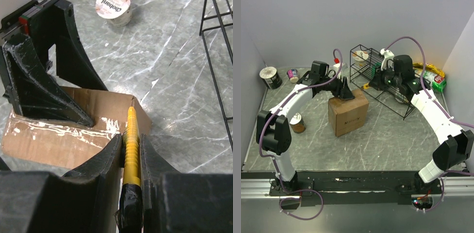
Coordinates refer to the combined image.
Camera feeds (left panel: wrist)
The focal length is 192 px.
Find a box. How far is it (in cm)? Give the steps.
Position in the image: (61, 138)
Opposite edges: (6, 154), (135, 97)
Size in the image = √((135 − 6)² + (154 − 97)²) = 141 px
Physical size ≈ 18.2 cm
Distance = focal length × physical size ÷ size in the image = 192 × 18.2 ÷ 141 = 24.8 cm
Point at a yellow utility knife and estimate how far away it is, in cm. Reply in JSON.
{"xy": [132, 141], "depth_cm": 13.1}
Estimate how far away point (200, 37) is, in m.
0.448
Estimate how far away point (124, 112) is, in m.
0.227
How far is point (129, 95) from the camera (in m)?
0.231
